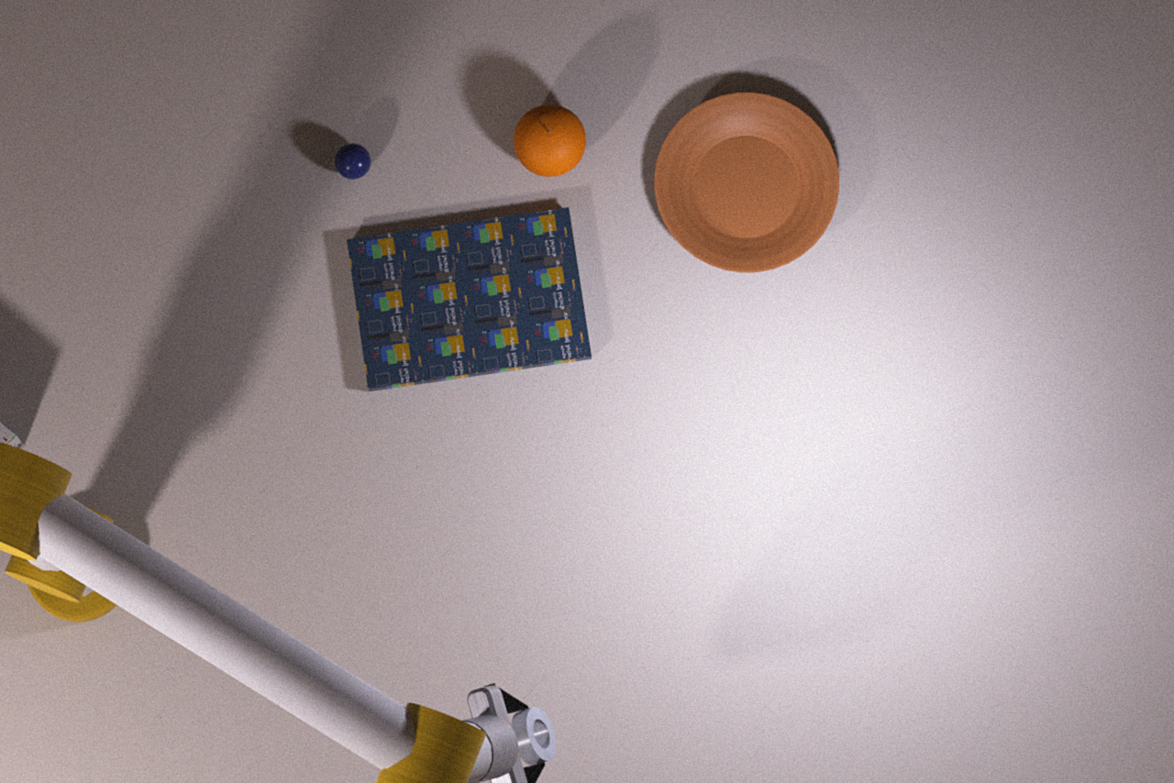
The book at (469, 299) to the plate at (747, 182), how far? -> They're about 0.3 m apart.
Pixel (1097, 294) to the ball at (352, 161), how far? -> They're about 0.8 m apart.
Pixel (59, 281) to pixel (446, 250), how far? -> They're about 0.4 m apart.
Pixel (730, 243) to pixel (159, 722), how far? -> They're about 0.8 m apart.
